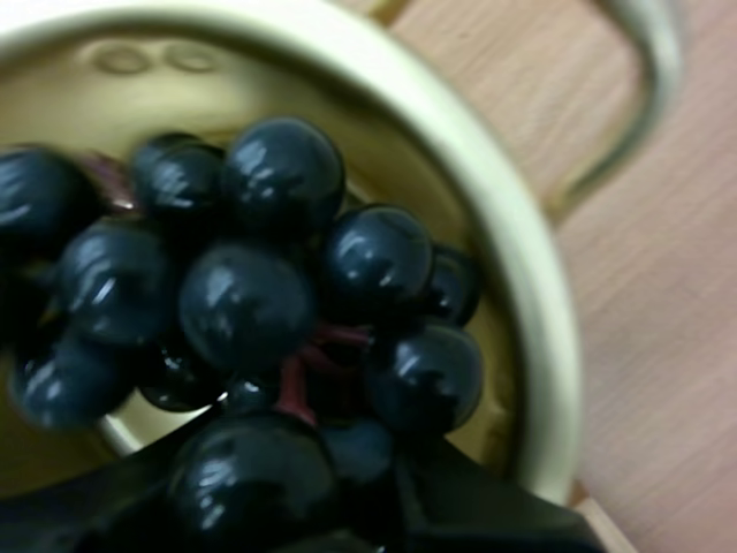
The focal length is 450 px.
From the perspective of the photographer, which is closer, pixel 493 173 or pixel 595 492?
pixel 493 173

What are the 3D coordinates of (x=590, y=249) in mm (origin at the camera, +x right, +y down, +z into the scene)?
(75, -11, 152)

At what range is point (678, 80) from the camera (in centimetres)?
14.6

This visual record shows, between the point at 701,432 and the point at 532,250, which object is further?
the point at 701,432

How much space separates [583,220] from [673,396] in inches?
2.76

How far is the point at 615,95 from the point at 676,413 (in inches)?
4.41

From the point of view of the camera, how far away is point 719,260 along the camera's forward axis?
15.1 centimetres

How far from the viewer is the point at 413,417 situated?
0.080 m

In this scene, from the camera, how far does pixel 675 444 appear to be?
157 mm

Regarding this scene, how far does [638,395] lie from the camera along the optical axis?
0.156m

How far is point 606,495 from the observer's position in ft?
0.522

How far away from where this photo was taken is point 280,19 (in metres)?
0.080

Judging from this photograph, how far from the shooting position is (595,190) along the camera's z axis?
150 millimetres

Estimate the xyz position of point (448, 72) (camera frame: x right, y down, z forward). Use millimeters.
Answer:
(26, -69, 147)

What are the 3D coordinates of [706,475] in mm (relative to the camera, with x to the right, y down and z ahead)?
(119, 69, 157)

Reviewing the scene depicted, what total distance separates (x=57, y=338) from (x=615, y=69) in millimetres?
173

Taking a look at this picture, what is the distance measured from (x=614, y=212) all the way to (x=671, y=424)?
7.8 centimetres

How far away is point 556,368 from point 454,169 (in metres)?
0.040

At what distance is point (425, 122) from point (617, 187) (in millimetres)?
102

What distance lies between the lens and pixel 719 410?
0.509 feet

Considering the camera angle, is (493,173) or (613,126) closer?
(493,173)
